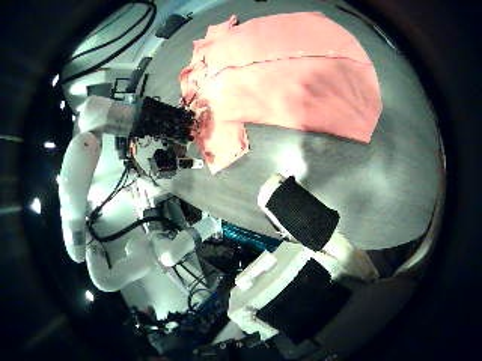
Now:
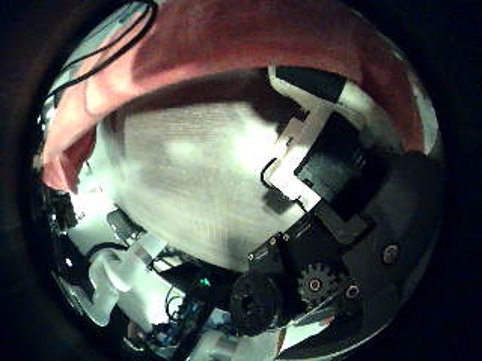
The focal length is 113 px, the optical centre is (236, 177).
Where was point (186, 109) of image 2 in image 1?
[275, 133]
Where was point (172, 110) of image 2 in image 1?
[267, 133]
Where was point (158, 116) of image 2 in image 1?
[257, 134]
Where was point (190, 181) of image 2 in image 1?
[272, 167]
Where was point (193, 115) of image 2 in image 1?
[279, 136]
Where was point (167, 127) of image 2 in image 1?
[263, 140]
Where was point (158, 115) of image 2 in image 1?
[257, 133]
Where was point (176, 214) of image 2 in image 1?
[254, 190]
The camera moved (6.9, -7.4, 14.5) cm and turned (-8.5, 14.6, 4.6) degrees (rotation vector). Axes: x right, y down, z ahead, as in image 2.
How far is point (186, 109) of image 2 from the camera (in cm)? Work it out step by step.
In image 1: (275, 133)
Lens distortion: too large to triangulate
Estimated depth ~ 9.9 cm
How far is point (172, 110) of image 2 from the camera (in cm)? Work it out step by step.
In image 1: (267, 133)
Lens distortion: too large to triangulate
Estimated depth ~ 10.3 cm
